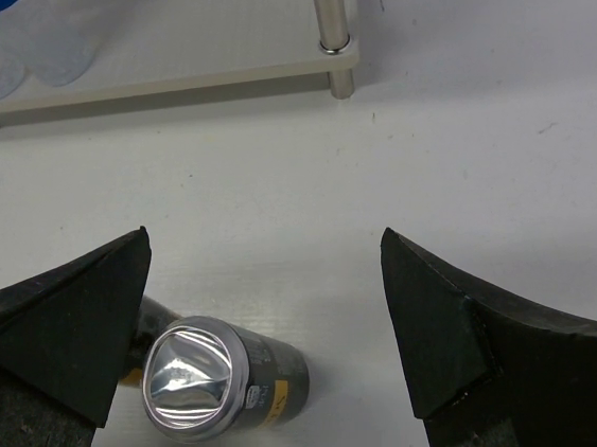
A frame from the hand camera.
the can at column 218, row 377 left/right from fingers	left 2.1 centimetres
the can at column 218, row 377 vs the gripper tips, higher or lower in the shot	lower
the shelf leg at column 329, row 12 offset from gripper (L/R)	right 4.5 centimetres
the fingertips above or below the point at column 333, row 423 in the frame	above
